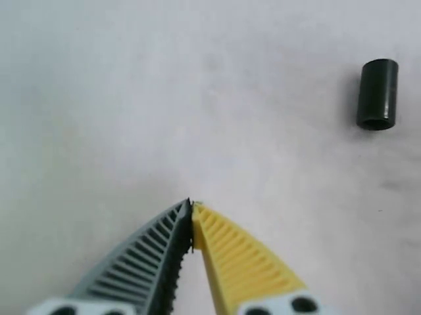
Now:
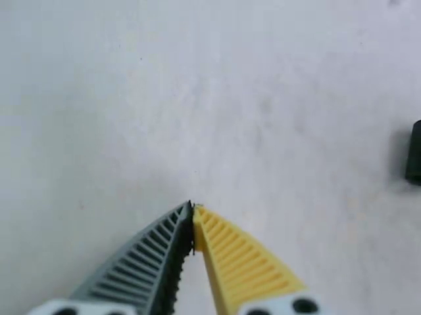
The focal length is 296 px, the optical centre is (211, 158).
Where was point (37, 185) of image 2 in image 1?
out of view
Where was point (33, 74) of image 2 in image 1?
out of view
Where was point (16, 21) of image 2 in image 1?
out of view
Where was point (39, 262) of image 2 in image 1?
out of view
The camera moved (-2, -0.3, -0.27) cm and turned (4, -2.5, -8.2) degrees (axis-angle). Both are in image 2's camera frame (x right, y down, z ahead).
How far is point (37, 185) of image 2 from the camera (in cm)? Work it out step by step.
Match in image 1: out of view, so can't triangulate
Depth by eye ≈ 16.9 cm
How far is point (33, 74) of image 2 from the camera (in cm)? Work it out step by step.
Match in image 1: out of view, so can't triangulate
Depth by eye ≈ 19.3 cm
